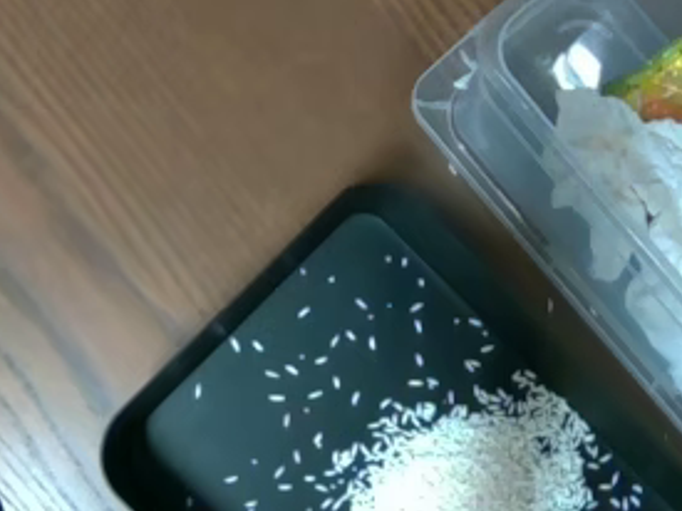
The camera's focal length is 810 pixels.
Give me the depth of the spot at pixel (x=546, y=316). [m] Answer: 0.420
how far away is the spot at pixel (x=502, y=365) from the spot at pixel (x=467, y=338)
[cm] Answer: 2.3
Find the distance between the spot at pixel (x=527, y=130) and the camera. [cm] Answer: 37.4
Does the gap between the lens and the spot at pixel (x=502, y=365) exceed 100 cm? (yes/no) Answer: No.
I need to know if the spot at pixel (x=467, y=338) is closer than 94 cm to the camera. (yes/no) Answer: Yes.
